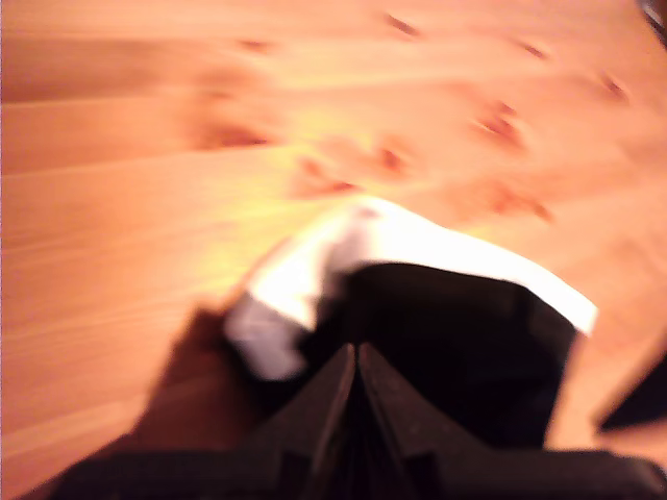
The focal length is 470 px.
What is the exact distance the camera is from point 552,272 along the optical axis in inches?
15.77

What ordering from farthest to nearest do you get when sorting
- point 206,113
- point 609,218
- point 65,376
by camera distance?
point 609,218
point 206,113
point 65,376

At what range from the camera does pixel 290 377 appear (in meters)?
0.28

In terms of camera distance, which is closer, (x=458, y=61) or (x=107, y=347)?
(x=107, y=347)

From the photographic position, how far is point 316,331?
29.4cm

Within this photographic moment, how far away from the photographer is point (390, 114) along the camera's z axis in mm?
400

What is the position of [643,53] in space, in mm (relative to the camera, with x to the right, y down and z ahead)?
(379, -262, 600)

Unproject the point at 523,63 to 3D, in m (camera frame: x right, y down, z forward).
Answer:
(0.187, -0.206, 0.496)

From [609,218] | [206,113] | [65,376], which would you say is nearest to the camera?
[65,376]

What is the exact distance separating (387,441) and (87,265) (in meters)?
0.24

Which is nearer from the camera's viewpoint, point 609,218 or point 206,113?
point 206,113

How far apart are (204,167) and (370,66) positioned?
0.604 ft

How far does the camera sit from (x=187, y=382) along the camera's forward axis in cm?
26.4

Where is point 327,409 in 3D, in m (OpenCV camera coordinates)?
(-0.003, 0.030, 0.093)

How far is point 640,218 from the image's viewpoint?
47.2cm

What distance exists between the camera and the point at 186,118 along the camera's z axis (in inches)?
12.90

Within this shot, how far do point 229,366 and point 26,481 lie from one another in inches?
4.24

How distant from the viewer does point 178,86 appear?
1.100ft

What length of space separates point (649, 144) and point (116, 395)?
0.57 metres

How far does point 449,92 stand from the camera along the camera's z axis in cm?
43.8

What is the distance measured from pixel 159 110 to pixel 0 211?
4.56 inches

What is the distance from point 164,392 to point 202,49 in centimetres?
24.9
